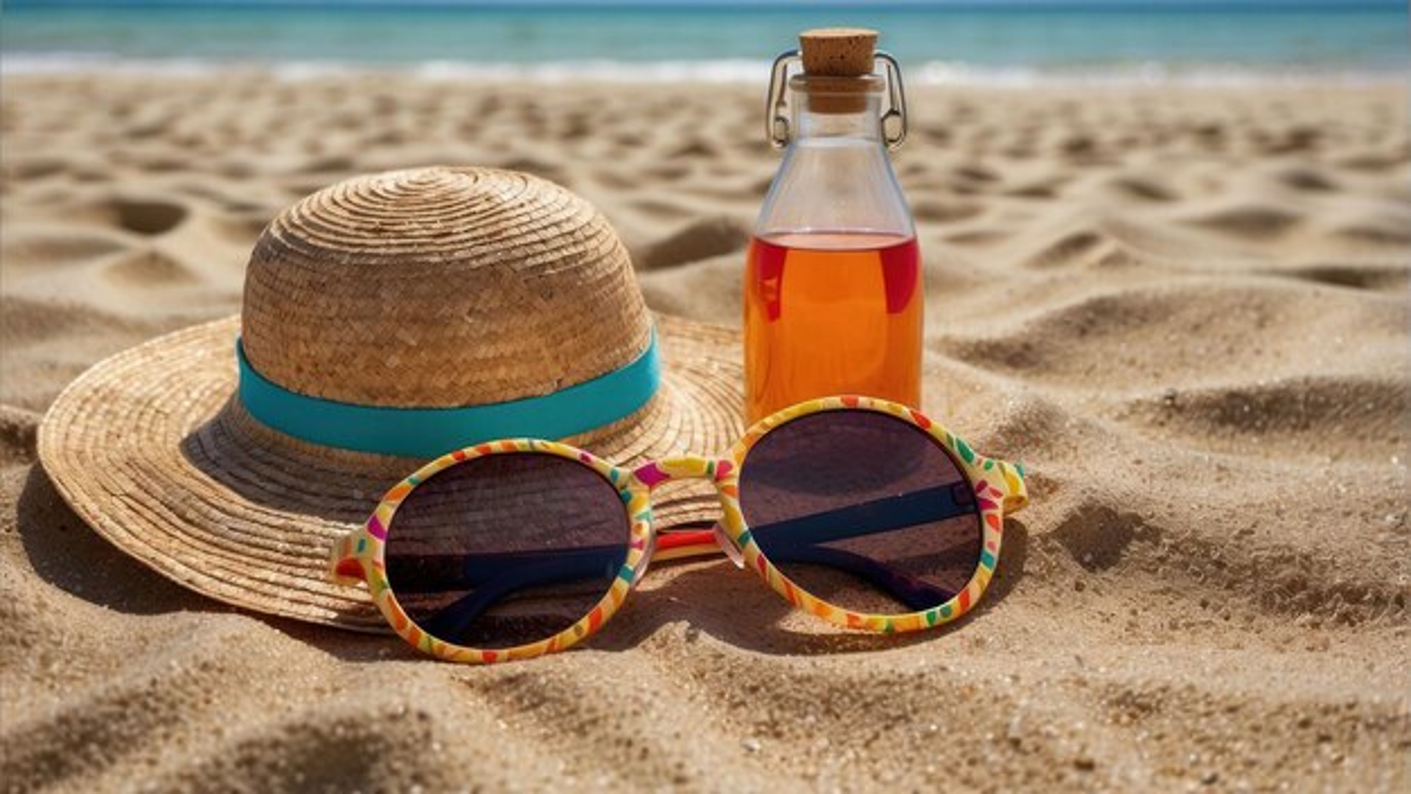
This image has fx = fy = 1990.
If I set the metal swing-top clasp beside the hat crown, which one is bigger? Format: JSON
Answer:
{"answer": "hat crown"}
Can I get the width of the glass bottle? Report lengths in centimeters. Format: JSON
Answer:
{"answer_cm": 7.3}
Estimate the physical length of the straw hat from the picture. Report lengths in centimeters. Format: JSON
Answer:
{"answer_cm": 31.0}
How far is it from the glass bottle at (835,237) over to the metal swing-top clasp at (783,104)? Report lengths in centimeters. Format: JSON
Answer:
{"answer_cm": 7.2}
